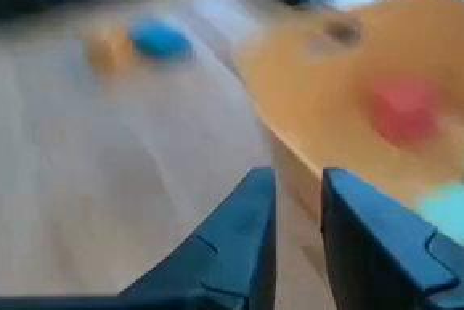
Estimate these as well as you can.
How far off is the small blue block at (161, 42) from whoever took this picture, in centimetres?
44.1 centimetres.
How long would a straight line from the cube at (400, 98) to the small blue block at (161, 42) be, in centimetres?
Roughly 21.5 centimetres in a straight line.
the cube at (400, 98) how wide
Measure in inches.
Maybe 1.6 inches.
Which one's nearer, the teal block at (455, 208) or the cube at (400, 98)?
The teal block is closer.
